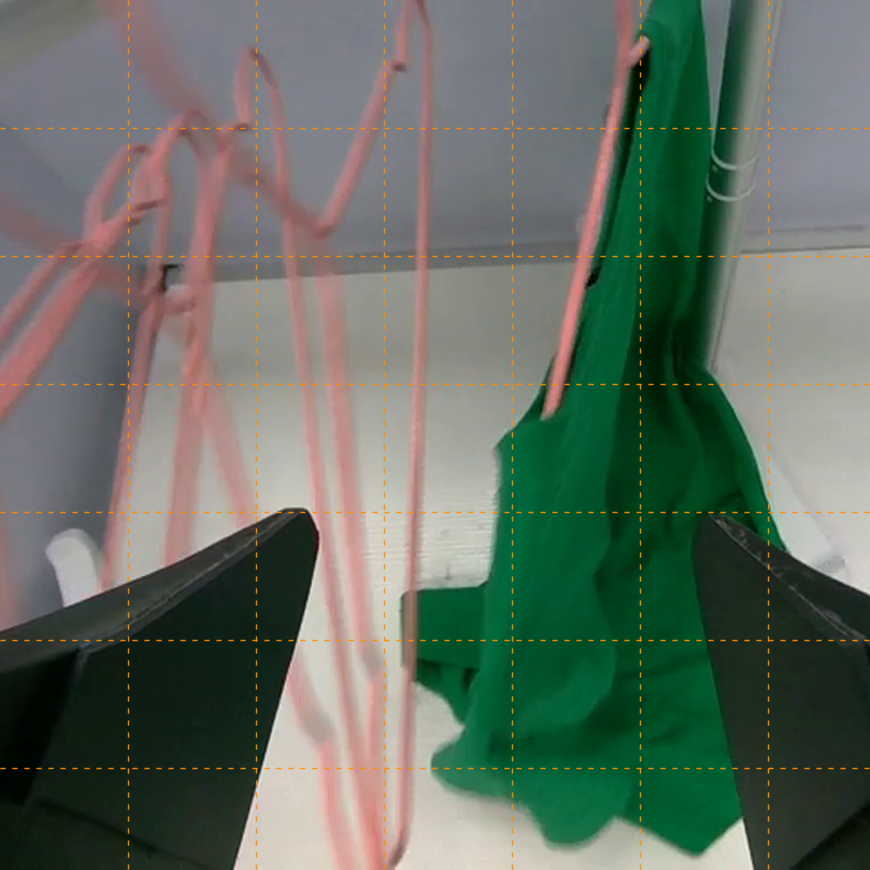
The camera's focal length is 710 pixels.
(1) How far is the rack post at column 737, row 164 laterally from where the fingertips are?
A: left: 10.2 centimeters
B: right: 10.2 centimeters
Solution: B
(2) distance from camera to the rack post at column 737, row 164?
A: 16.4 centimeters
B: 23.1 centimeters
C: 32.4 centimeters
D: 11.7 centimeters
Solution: C
